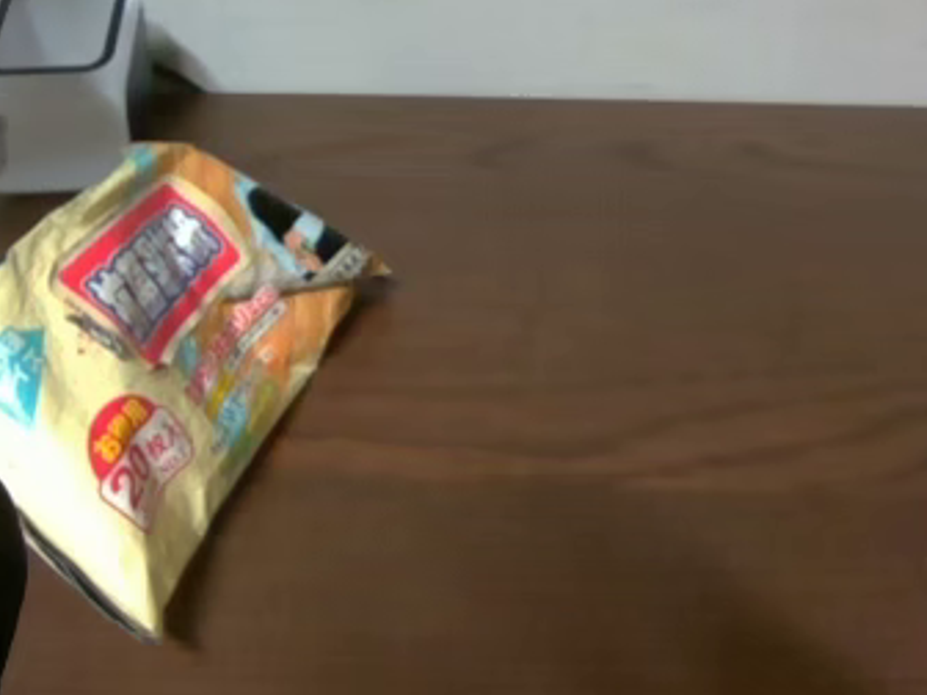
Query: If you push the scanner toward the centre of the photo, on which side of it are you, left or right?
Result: left
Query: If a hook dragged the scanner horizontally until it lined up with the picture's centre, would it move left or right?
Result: right
